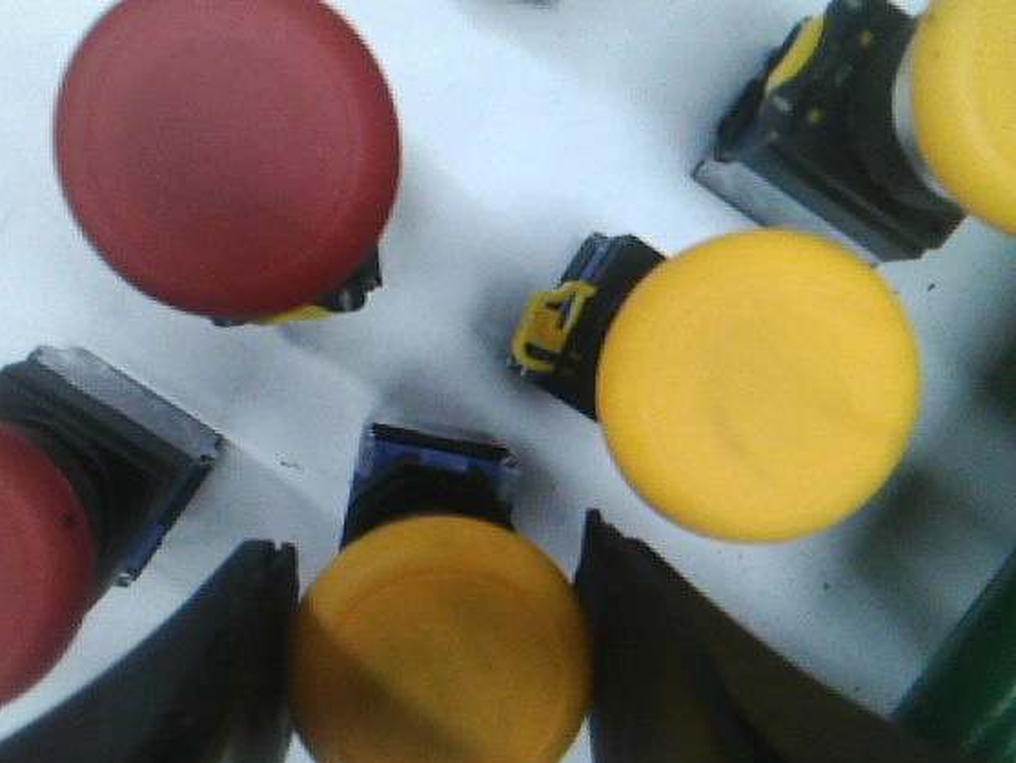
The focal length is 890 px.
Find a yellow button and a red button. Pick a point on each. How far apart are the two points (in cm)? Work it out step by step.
Yellow button: at (758, 381), depth: about 10.6 cm
Red button: at (228, 150), depth: about 10.0 cm
Gap across the image: about 6.6 cm
Depth gap = 10.6 - 10.0 = 0.6 cm
Distance = sqrt(gap across the image^2 + depth gap^2) = sqrt(6.6^2 + 0.6^2) = 6.6 cm
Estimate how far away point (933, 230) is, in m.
0.143
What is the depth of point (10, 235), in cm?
17.3
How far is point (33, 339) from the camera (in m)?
0.176
